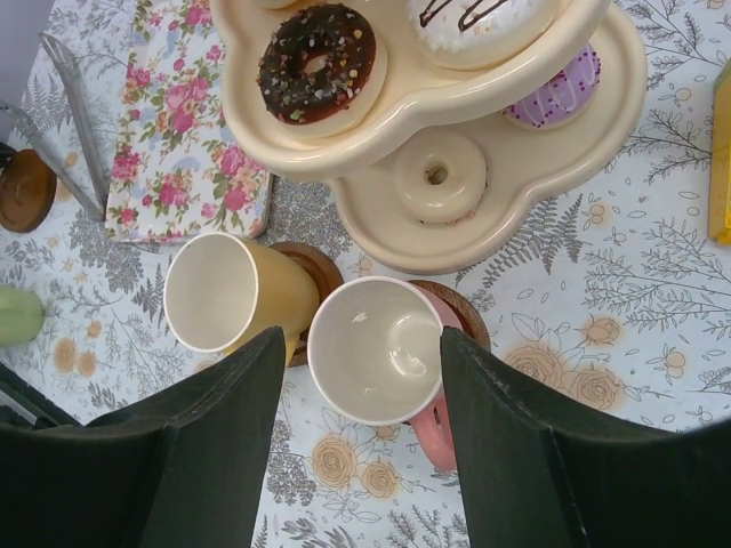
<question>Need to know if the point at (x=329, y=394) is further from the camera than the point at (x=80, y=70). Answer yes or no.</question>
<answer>No.</answer>
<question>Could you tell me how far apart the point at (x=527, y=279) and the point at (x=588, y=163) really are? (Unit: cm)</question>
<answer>Close to 8.9 centimeters.</answer>
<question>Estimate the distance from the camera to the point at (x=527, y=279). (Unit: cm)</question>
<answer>32.4 centimeters.</answer>
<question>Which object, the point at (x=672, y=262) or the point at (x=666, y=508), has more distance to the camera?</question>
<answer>The point at (x=672, y=262) lies farther out.</answer>
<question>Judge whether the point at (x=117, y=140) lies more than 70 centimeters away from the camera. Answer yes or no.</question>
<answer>No.</answer>
